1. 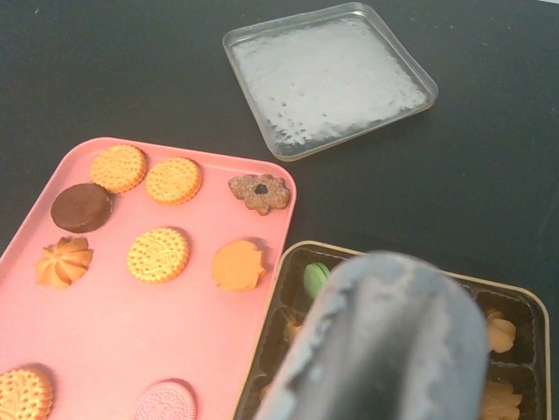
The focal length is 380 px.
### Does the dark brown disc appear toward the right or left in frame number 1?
left

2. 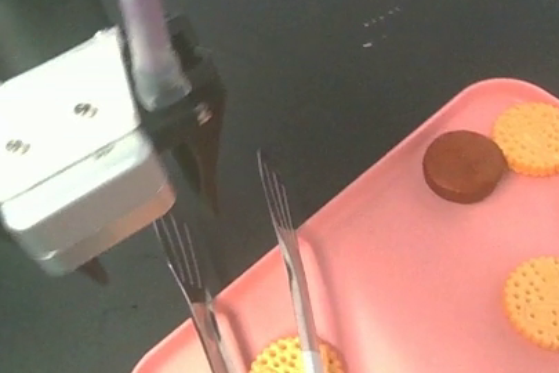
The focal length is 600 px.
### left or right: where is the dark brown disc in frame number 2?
right

